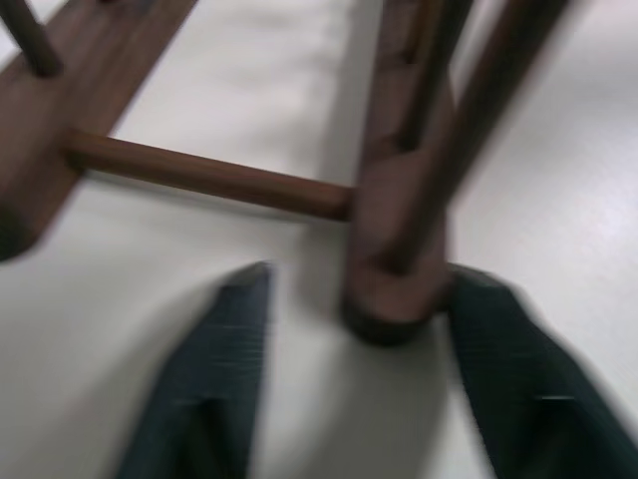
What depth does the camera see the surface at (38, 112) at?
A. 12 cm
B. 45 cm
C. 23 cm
A. 12 cm
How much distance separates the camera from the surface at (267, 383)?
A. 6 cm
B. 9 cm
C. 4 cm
B. 9 cm
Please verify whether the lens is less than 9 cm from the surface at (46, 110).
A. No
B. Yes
A. No
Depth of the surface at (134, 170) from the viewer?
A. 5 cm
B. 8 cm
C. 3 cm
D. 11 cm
D. 11 cm
